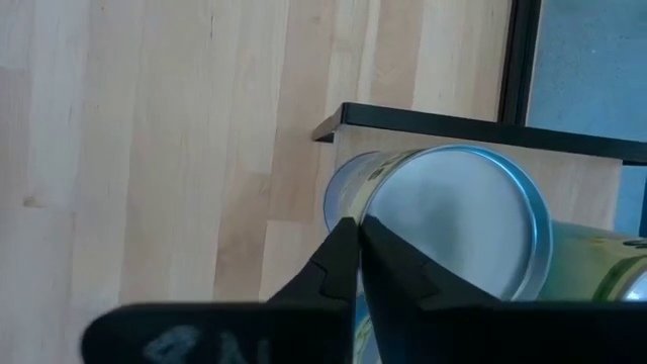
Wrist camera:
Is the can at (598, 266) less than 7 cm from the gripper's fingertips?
Nope.
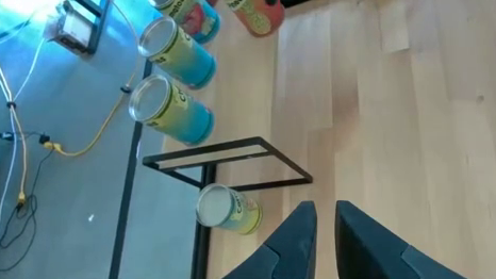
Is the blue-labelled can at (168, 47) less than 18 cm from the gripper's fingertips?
Nope.
